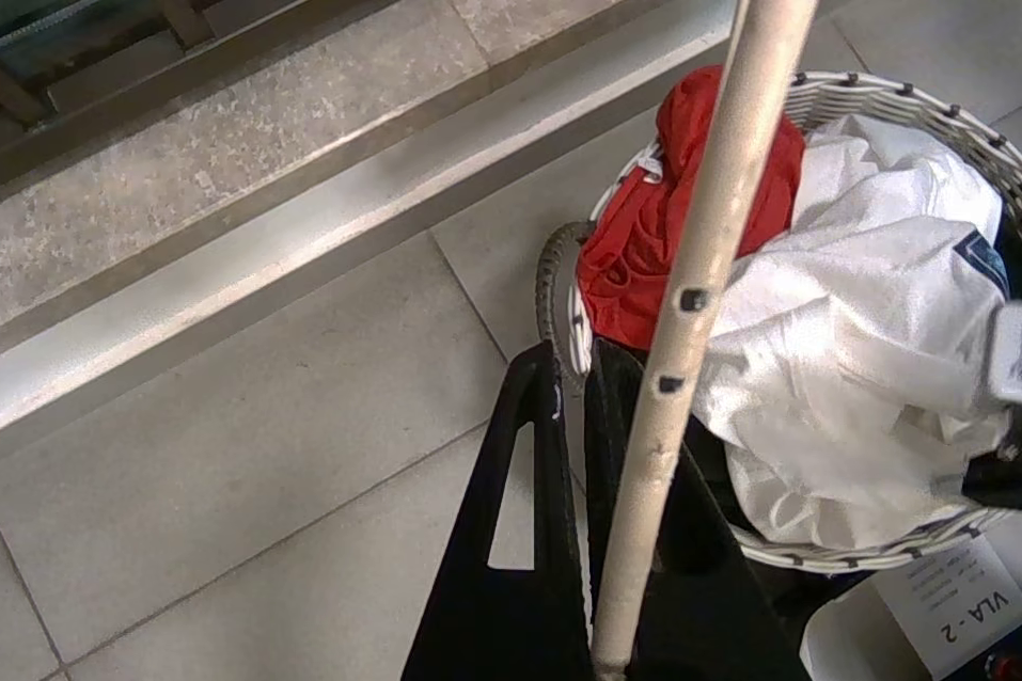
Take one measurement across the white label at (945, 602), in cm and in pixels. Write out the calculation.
Physical size ≈ 9.8 cm
Endpoints: (903, 630), (1003, 567)
Size in pixels = √((1003 - 903)² + (630 - 567)²) = 118 px
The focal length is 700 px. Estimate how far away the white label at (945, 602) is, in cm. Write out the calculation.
Depth = focal length · physical size / size in pixels = 700 · 9.8 / 118 = 58.1 cm
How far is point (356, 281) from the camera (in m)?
0.830
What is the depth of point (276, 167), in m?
0.562
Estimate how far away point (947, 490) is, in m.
0.408
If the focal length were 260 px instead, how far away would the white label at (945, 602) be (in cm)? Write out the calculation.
Depth = focal length · physical size / size in pixels = 260 · 9.8 / 118 = 21.6 cm
